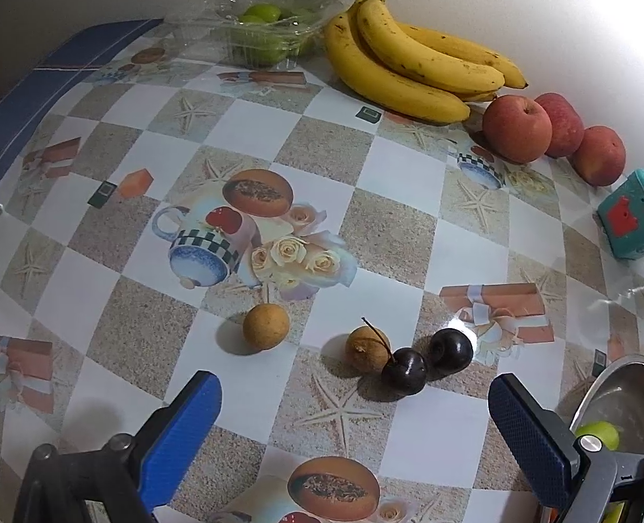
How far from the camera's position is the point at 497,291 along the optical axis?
21.1 centimetres

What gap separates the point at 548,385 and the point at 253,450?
8.26 inches

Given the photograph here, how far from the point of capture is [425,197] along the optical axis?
0.778ft

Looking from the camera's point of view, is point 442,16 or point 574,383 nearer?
point 574,383

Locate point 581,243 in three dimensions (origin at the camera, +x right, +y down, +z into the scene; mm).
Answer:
(256, -22, 243)

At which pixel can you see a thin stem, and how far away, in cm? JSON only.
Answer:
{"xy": [376, 331], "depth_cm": 16.3}

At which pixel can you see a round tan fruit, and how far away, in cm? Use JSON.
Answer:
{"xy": [265, 326], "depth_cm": 16.5}

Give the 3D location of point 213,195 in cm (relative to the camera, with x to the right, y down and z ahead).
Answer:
(-7.9, -4.8, 22.3)

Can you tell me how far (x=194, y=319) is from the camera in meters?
0.184

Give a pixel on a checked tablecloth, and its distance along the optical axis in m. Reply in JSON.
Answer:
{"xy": [383, 234], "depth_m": 0.221}

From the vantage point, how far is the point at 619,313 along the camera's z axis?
0.704ft

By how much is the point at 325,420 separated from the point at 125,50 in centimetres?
50.3

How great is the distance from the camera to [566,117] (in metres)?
0.255

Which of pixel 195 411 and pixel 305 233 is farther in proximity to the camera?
pixel 305 233

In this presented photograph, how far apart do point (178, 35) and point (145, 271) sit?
0.303 meters

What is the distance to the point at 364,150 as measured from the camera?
251 mm

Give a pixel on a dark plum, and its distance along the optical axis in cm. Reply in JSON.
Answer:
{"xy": [450, 349], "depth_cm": 16.9}

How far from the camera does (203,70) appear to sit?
29.2cm

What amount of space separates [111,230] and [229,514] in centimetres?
20.5

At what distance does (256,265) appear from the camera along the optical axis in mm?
202

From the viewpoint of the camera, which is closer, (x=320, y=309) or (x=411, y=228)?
(x=320, y=309)
